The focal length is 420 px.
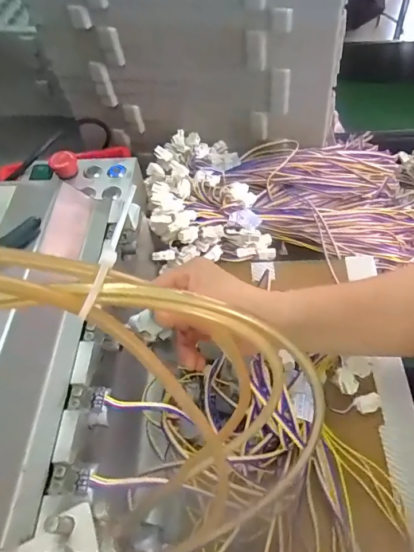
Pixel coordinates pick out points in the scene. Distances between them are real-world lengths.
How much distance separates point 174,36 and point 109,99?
151mm

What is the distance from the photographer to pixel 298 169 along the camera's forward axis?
0.596 metres

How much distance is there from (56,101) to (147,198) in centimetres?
41.8

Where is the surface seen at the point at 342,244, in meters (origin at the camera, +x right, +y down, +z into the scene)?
(0.183, -0.043, 0.558)

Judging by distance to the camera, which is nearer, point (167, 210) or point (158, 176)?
point (167, 210)

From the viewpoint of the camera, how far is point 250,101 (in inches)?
22.90

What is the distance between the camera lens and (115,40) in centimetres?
53.8

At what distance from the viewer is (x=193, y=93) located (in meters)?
0.593

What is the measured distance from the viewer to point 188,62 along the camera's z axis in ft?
1.798

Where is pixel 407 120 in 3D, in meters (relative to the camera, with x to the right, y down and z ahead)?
(0.684, -0.531, 1.353)

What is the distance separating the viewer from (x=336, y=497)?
1.194 feet

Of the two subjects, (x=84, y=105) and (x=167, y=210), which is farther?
(x=84, y=105)

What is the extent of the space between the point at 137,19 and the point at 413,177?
619mm

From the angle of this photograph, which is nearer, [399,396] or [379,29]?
[399,396]

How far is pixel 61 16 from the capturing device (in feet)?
1.710

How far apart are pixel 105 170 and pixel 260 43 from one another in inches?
9.75

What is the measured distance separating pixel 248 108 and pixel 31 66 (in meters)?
0.434

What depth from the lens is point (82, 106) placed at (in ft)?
2.096

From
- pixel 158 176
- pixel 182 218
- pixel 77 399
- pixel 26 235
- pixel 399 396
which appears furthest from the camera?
pixel 158 176

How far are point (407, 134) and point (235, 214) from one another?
1.896 ft

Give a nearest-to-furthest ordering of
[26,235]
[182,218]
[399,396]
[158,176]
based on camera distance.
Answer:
[26,235]
[399,396]
[182,218]
[158,176]

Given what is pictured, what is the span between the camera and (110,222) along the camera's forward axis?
0.355m

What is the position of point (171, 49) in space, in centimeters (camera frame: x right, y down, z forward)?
(-4.7, -29.9, 53.4)
